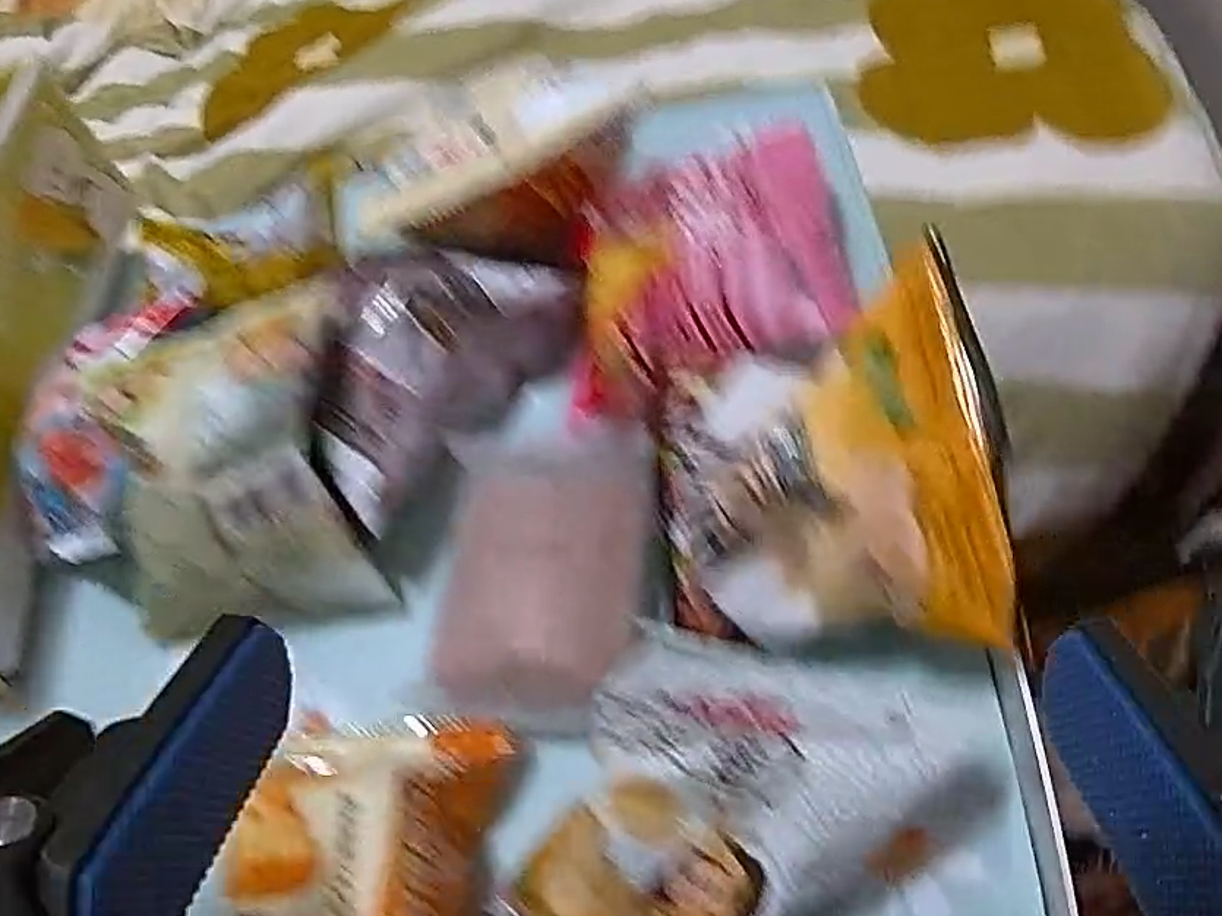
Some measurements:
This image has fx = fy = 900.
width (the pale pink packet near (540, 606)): 0.061 m
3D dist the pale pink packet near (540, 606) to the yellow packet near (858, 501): 0.104 m
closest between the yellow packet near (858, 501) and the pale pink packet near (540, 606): the yellow packet
